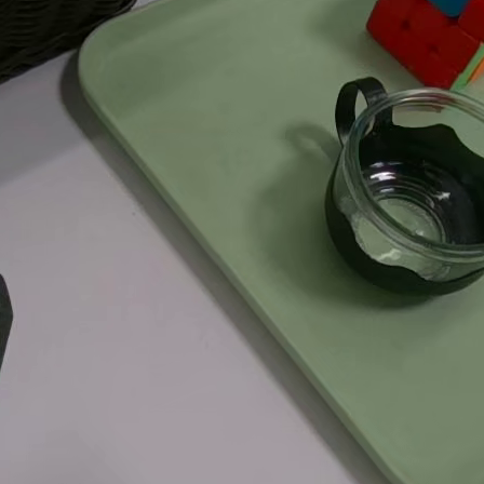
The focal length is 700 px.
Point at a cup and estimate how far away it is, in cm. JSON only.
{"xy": [430, 205], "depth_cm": 29.7}
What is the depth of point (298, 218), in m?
0.302
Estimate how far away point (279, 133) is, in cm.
32.0
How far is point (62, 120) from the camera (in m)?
0.312
